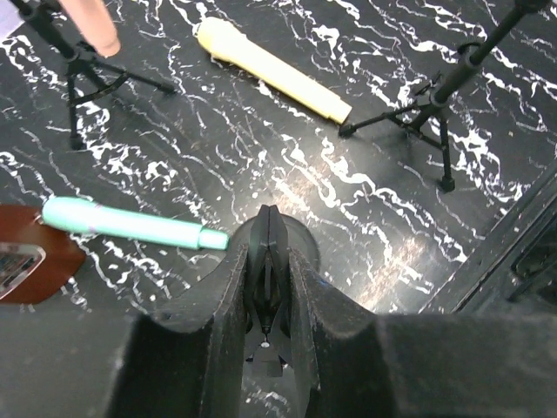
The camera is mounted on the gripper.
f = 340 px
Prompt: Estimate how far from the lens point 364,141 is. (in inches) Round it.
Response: 18 inches

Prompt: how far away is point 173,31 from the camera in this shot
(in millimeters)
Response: 503 millimeters

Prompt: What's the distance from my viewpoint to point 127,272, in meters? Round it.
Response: 0.45 meters

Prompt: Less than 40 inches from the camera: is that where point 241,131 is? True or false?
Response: True

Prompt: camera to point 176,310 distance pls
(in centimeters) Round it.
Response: 8 centimeters

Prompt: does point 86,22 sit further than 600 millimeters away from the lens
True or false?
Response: False

